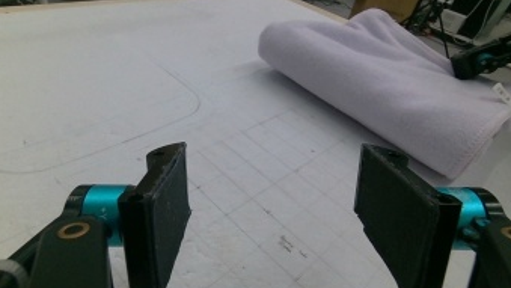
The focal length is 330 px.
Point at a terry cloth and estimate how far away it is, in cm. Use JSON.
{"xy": [359, 62], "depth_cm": 25.7}
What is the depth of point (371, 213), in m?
0.094
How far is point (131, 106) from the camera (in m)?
0.232
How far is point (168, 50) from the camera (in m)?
0.310
